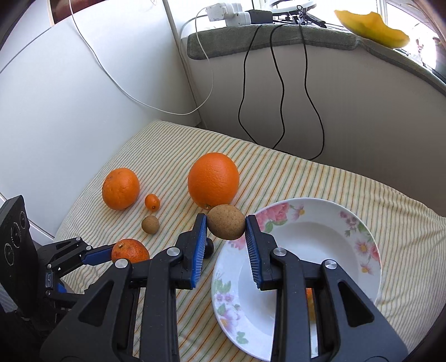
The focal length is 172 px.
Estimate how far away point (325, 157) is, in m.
0.399
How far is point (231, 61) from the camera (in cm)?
33.6
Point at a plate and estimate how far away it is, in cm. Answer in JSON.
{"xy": [359, 231], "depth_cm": 13.3}
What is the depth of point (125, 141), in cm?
38.7
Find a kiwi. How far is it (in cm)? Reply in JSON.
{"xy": [226, 222], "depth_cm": 10.5}
